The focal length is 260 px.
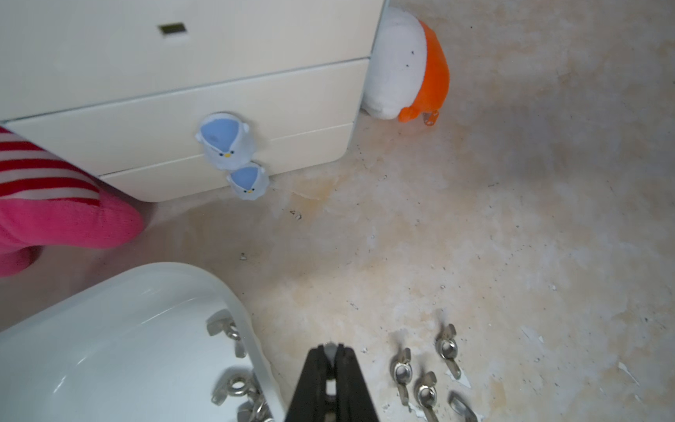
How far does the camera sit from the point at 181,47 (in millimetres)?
106

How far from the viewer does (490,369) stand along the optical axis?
0.671ft

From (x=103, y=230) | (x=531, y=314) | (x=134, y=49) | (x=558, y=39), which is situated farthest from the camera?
(x=558, y=39)

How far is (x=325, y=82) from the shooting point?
0.474ft

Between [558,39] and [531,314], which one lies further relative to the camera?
[558,39]

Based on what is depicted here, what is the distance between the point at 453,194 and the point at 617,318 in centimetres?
16.8

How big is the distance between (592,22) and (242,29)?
0.438 meters

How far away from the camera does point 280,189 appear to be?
229mm

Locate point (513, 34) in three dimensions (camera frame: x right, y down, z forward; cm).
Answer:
(20.4, -19.1, 30.3)

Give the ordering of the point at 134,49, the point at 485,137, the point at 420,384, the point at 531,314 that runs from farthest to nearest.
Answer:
1. the point at 485,137
2. the point at 531,314
3. the point at 420,384
4. the point at 134,49

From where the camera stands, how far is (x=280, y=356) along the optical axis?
0.639ft

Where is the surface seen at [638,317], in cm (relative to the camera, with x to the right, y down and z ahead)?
(26.1, 8.6, 22.5)

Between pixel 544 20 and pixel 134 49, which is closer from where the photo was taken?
pixel 134 49

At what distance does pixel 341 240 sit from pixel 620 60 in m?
0.390

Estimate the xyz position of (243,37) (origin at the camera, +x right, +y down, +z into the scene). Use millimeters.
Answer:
(-40, -69, 111)

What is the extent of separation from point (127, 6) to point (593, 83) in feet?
1.374

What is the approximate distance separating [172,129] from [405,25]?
17.7 cm

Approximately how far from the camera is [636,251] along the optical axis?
0.242 metres

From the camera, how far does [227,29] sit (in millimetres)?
106

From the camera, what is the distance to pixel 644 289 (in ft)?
0.762

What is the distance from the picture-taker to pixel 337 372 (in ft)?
0.259

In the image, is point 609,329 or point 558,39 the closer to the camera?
point 609,329

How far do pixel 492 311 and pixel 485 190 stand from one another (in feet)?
0.329
